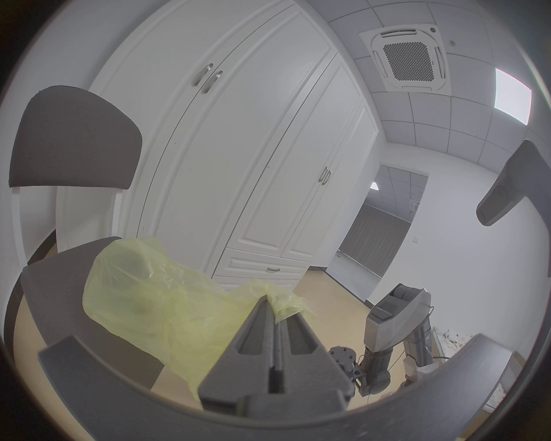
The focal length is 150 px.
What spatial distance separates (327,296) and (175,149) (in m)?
2.099

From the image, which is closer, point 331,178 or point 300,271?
point 331,178

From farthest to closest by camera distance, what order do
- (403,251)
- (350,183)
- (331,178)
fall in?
1. (403,251)
2. (350,183)
3. (331,178)

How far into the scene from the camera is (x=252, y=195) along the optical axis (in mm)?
684

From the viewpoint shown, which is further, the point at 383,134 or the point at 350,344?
the point at 383,134

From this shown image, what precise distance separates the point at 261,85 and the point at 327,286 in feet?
7.917

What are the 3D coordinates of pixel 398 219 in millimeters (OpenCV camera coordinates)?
(5247, -80, 5251)

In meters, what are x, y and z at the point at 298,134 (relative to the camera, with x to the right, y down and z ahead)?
(0.112, -0.432, 0.678)

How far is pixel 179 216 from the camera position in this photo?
53.8 cm

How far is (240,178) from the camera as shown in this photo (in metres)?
0.619

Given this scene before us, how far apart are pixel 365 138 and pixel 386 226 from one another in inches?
234.99

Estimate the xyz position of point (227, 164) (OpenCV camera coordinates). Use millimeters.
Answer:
(-194, -228, 566)

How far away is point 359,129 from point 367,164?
63.81 inches

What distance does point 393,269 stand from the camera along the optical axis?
74.70 inches

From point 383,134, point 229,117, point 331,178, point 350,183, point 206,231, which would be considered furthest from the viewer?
point 383,134

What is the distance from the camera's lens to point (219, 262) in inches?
28.76

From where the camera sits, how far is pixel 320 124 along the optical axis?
718 mm

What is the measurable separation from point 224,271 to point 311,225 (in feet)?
2.096

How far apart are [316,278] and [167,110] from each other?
8.184 feet

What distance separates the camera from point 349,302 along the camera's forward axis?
185.7 centimetres

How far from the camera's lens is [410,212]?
4290 millimetres

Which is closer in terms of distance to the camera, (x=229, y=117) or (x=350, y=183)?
(x=229, y=117)

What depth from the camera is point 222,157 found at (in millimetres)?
542
